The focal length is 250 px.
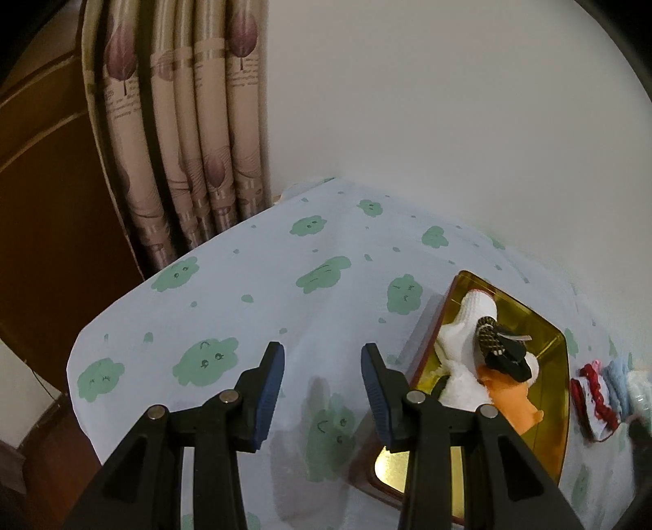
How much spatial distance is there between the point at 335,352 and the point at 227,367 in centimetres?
9.7

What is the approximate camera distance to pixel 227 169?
573 mm

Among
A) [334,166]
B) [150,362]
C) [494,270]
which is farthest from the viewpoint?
[334,166]

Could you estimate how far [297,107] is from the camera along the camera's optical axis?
1.587ft

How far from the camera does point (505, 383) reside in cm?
16.0

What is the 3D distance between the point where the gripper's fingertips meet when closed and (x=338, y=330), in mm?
112

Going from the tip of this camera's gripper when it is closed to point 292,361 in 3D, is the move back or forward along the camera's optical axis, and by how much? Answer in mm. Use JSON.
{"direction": "forward", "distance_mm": 79}

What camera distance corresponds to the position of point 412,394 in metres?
0.08

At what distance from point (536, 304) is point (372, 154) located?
1.356ft

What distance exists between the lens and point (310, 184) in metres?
0.56

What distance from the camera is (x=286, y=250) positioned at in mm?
323

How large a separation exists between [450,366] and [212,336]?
8.26 inches

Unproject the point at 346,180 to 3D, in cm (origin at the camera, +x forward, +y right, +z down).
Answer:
(51.2, 5.3, -21.6)

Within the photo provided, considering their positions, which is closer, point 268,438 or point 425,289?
point 268,438

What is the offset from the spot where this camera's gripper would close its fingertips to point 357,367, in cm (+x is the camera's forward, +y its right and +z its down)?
(8.2, 3.2, 4.2)

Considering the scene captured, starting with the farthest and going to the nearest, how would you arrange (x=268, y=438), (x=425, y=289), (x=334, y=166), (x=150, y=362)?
(x=334, y=166)
(x=425, y=289)
(x=150, y=362)
(x=268, y=438)

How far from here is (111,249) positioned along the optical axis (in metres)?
0.41

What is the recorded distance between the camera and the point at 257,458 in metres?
0.14

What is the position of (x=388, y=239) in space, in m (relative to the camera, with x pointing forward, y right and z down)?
(0.361, 0.099, -0.060)

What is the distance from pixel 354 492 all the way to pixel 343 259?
0.26 meters

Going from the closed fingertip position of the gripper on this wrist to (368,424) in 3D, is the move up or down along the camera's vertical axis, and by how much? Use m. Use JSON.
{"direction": "down", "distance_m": 0.077}

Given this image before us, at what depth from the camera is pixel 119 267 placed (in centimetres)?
44.1

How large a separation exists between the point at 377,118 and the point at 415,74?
0.12 metres

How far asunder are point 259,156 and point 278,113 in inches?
5.28

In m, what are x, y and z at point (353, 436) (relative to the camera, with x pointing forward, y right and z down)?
(0.162, 0.023, 0.117)

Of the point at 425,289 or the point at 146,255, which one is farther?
the point at 146,255

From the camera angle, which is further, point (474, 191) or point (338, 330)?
point (474, 191)
